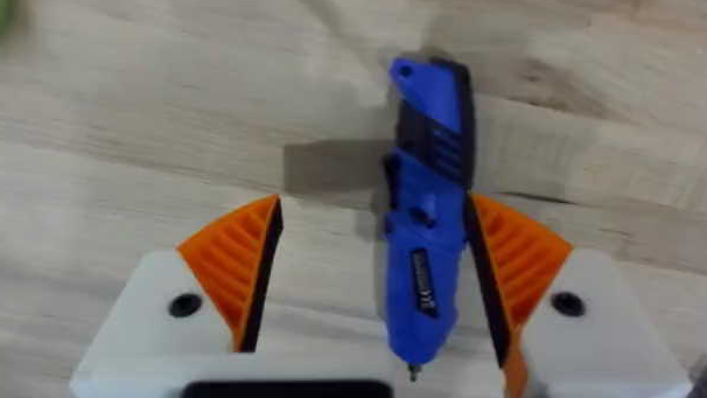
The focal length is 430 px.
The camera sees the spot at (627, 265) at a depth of 30.5 centimeters.
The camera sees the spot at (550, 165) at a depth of 28.0 centimeters.
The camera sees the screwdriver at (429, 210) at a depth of 25.1 centimeters.
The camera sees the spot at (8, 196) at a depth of 29.9 centimeters.
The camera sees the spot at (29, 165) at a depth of 29.0 centimeters.
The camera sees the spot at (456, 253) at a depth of 26.4 centimeters.
